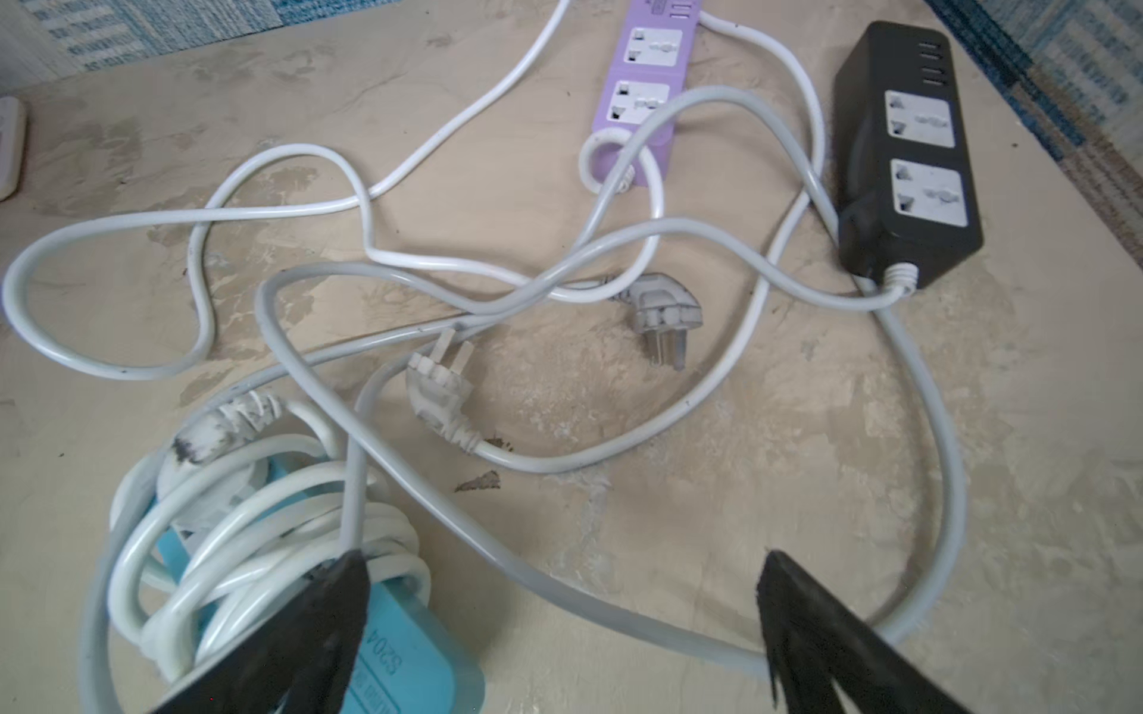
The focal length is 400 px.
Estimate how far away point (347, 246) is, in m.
0.271
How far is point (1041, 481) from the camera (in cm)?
18.3
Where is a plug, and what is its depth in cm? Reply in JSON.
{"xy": [668, 310], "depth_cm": 19.6}
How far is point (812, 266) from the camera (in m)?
0.233
